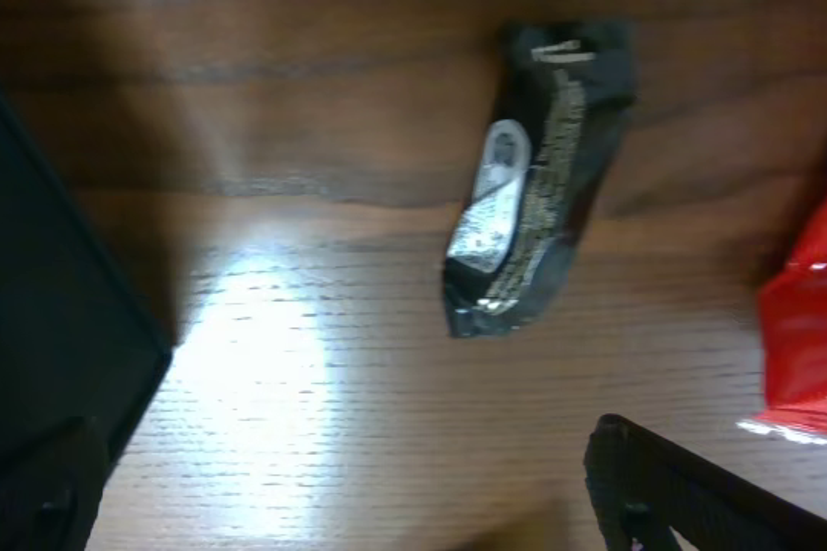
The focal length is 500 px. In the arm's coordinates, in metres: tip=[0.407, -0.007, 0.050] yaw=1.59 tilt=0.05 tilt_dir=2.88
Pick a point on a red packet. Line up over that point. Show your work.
Red packet: pixel (798, 297)
Where the gripper would land: (341, 312)
Offset right in the image ≈ 0.120 m
Offset up in the image ≈ 0.014 m
Image right, in the arm's axes = (cos(yaw), sin(yaw)) = (cos(1.59), sin(1.59)) = (-0.019, 1.000)
Image up, in the arm's axes = (-sin(yaw), cos(yaw)) = (-1.000, -0.019)
Move = offset right × image right + offset up × image up = 0.120 × (-0.019, 1.000) + 0.014 × (-1.000, -0.019) = (-0.016, 0.120) m
New position = tip + move = (0.407, -0.007) + (-0.016, 0.120) = (0.391, 0.113) m
Length of the move = √((-0.016)² + 0.120²) = 0.121 m
Lined up before moving (within 0.02 m)? 0.121 ≥ 0.02, so no
